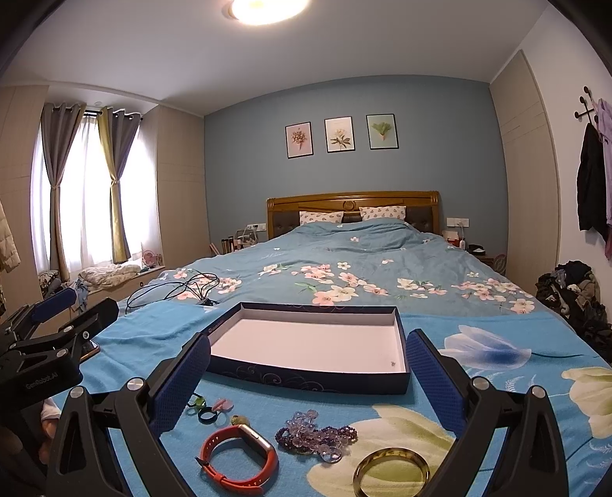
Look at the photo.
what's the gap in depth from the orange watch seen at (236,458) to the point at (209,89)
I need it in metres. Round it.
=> Around 1.95 meters
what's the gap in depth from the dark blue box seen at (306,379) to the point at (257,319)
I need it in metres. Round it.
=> Around 0.20 meters
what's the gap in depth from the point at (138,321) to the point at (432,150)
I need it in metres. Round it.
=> Around 1.61 meters
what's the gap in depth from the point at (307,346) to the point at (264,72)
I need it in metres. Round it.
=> Around 1.64 meters
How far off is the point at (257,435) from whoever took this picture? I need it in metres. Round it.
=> Around 0.15 meters
